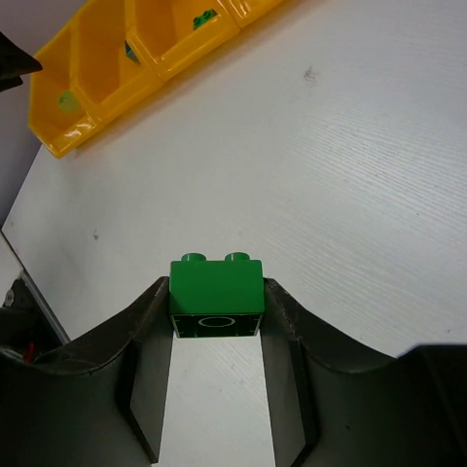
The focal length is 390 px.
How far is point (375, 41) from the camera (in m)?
0.356
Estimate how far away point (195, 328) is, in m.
0.137
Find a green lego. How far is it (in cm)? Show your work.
Pixel: (216, 296)
Opposite edges: (170, 295), (263, 295)
Size in pixels = 263 − 170 = 93 px
Real size ≈ 3.0 cm
Depth = focal length × real size / size in pixels = 390 × 3.0 / 93 = 12.6 cm
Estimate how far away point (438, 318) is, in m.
0.277
